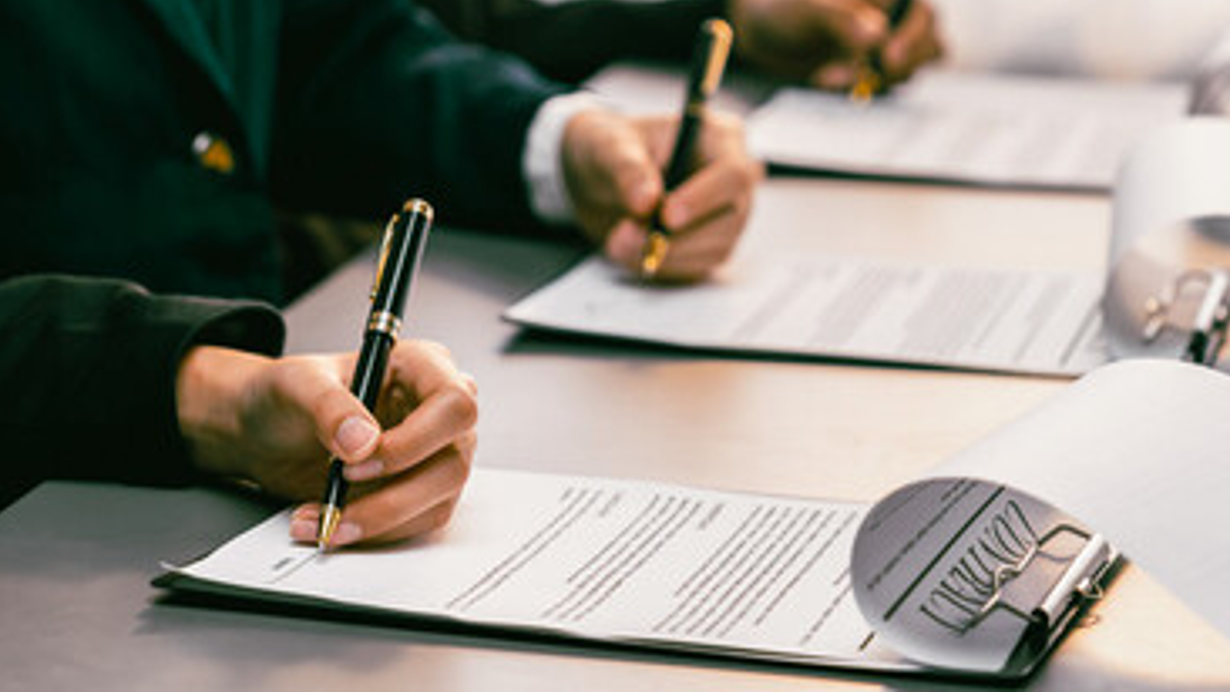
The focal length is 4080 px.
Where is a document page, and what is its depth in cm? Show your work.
Pixel: (593, 569)
Opposite edges: (169, 576), (848, 582)
Size in pixels = sqrt((848 - 169)**2 + (582 - 576)**2) = 679 px
Real size ~ 24.6 cm
Depth = focal length * real size / size in pixels = 4080 * 24.6 / 679 = 147.8 cm
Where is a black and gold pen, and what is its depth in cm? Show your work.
Pixel: (381, 334)
Opposite edges: (320, 549), (418, 199)
Size in pixels = sqrt((418 - 320)**2 + (549 - 199)**2) = 363 px
Real size ~ 14.0 cm
Depth = focal length * real size / size in pixels = 4080 * 14.0 / 363 = 157.4 cm
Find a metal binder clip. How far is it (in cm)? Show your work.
Pixel: (1013, 562)
Opposite edges: (919, 606), (1114, 549)
Size in pixels = sqrt((1114 - 919)**2 + (606 - 549)**2) = 203 px
Real size ~ 7.1 cm
Depth = focal length * real size / size in pixels = 4080 * 7.1 / 203 = 142.7 cm
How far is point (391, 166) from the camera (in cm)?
220.5
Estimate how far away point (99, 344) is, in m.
1.612
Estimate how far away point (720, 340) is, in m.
1.783
